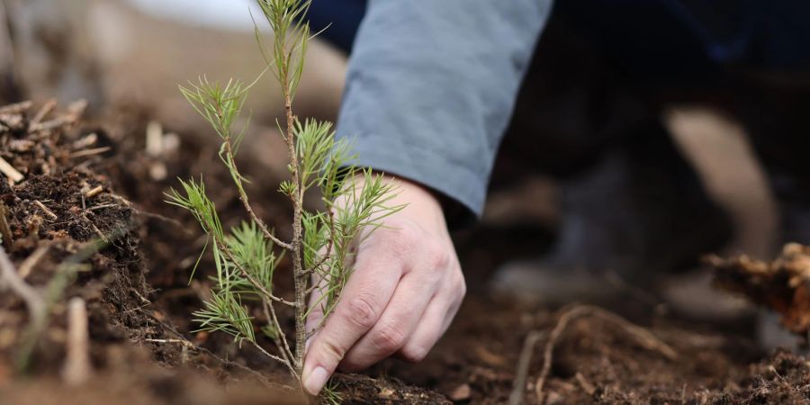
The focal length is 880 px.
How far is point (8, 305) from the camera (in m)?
0.448
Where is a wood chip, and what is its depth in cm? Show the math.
Location: (76, 345)
Endpoints: (76, 384), (77, 297)
Size in pixels = sqrt((77 - 76)**2 + (384 - 297)**2) = 87 px
True size ~ 4.3 cm
Distance from the camera = focal length * true size / size in pixels = 880 * 4.3 / 87 = 43.5 cm
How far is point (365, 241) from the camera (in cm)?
62.3
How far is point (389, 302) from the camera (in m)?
0.611
